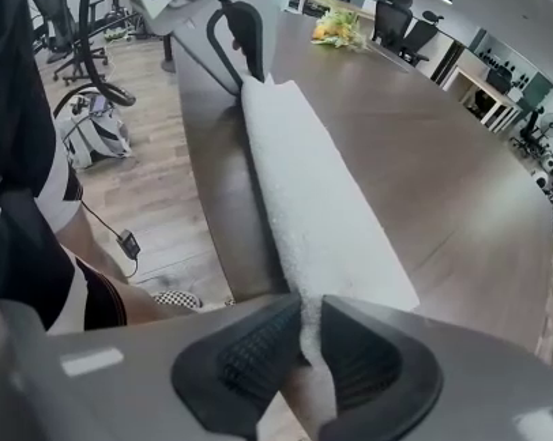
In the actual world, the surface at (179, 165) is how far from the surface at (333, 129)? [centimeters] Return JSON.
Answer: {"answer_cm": 110.0}
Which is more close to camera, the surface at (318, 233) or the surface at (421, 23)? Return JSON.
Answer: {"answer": "surface at (318, 233)"}
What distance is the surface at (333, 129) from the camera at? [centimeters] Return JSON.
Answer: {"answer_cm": 22.1}
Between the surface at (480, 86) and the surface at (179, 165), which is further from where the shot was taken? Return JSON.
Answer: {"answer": "surface at (480, 86)"}
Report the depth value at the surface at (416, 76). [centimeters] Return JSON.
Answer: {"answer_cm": 45.3}
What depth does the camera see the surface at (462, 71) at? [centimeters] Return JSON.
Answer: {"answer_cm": 152.3}
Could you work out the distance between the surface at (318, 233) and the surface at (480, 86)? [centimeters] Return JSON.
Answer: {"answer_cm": 322.2}
